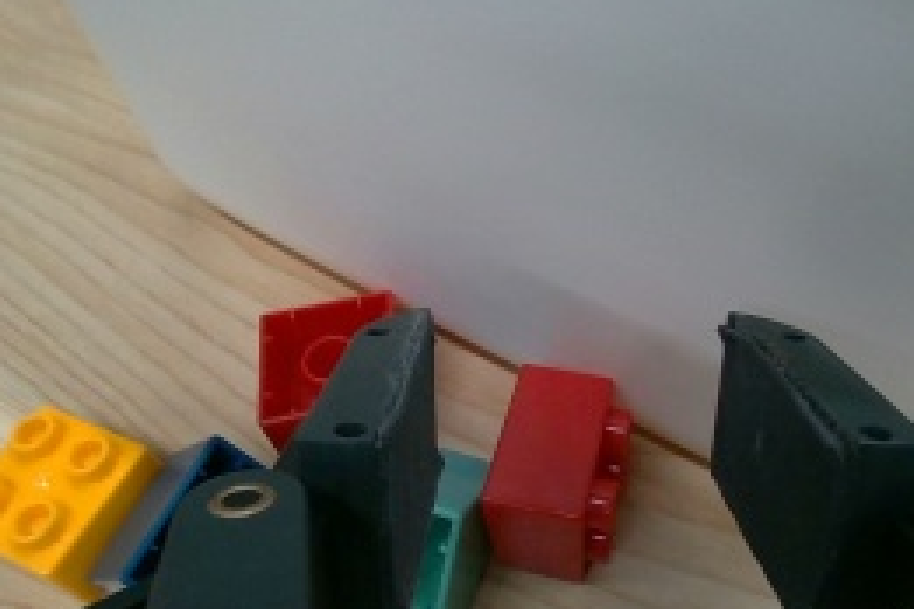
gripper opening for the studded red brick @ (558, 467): 26 mm
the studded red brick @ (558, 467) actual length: 41 mm
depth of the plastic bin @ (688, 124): 97 mm
